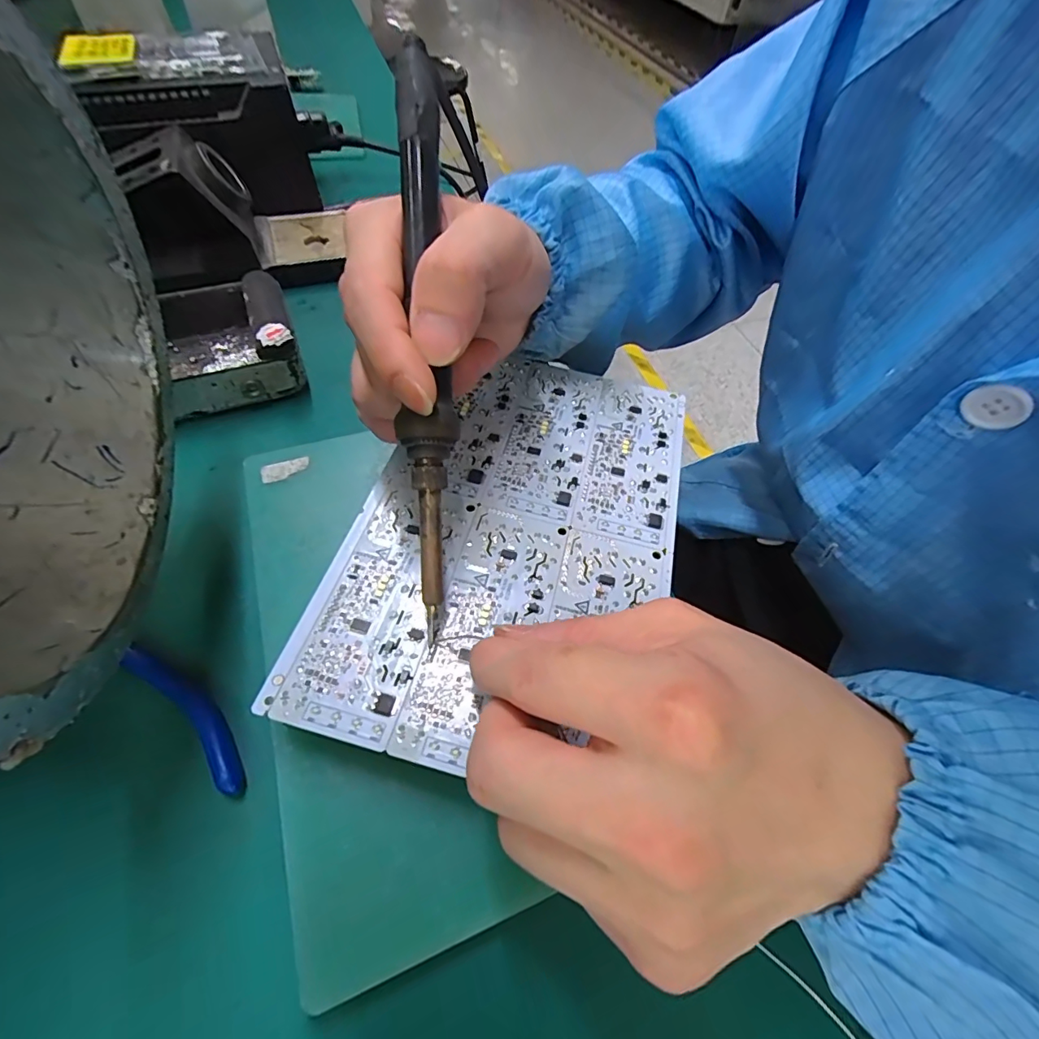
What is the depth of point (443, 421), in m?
0.157
